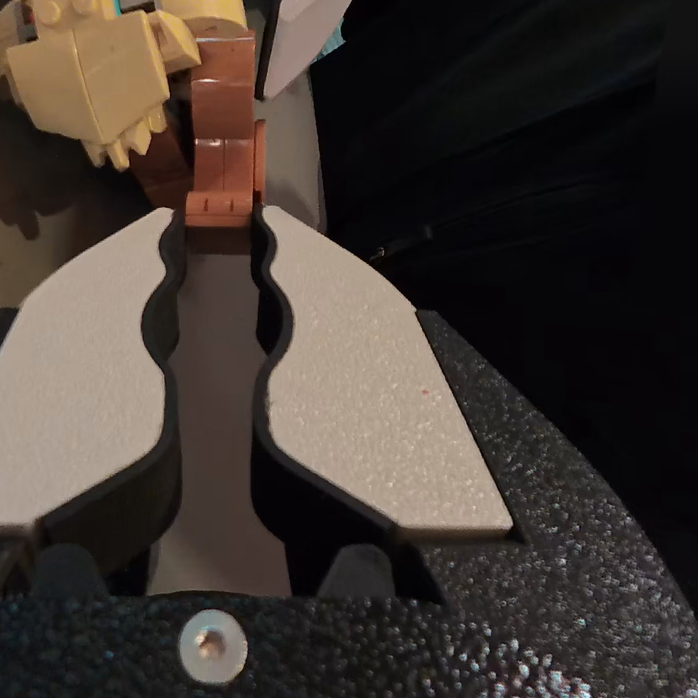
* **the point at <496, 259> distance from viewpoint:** 30.4 cm.
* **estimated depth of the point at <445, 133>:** 32.8 cm.
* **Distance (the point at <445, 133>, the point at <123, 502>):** 30.9 cm.
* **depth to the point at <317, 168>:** 37.5 cm.
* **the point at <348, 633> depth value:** 5.6 cm.
